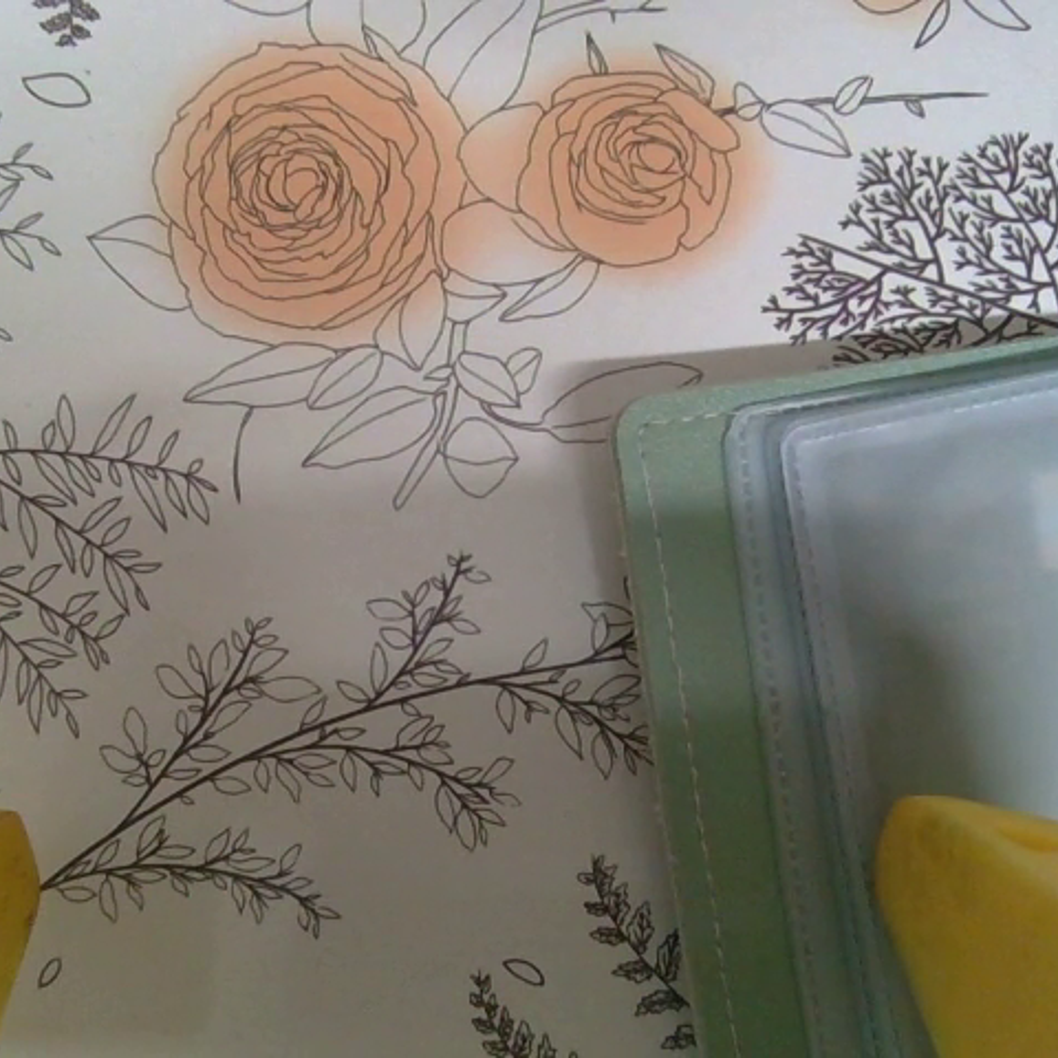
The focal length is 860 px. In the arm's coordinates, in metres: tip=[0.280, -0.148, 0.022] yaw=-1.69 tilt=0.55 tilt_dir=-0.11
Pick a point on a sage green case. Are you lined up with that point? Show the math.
Sage green case: at (783, 981)
Spot straight below the gripper: (458, 821)
Error right in the image ≈ 0.036 m
Error up in the image ≈ -0.017 m
Image right, in the arm's axes = (cos(yaw), sin(yaw)) = (cos(-1.69), sin(-1.69)) = (-0.119, -0.993)
Image up, in the arm's axes = (-sin(yaw), cos(yaw)) = (0.993, -0.119)
Move = error right × image right + error up × image up = 0.036 × (-0.119, -0.993) + (-0.017) × (0.993, -0.119) = (-0.021, -0.034) m
Goal = tip + move = (0.280, -0.148) + (-0.021, -0.034) = (0.259, -0.182) m
Distance to move = √((-0.021)² + (-0.034)²) = 0.040 m
Lined up (within 0.02 m)? 0.040 ≥ 0.02, so no
